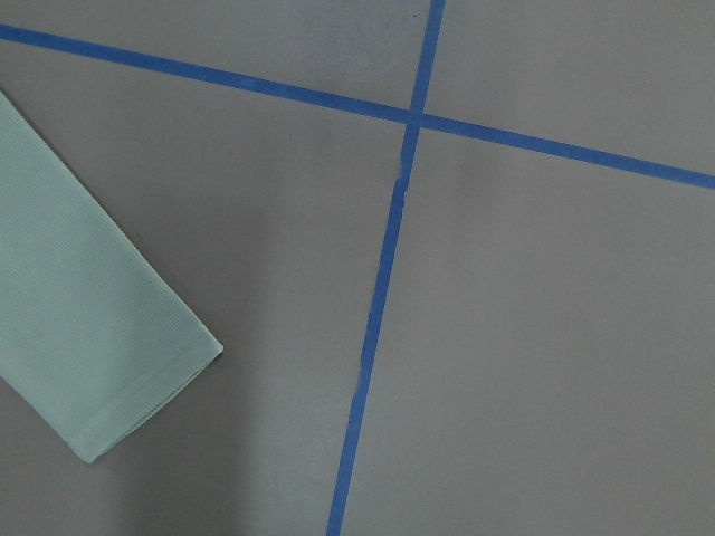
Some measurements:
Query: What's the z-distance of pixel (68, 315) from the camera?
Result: 35.6 centimetres
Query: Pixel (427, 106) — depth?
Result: 37.0 centimetres
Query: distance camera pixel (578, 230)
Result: 38.0 centimetres
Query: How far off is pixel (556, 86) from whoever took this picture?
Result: 37.7 centimetres
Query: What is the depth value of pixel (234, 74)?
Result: 36.1 centimetres
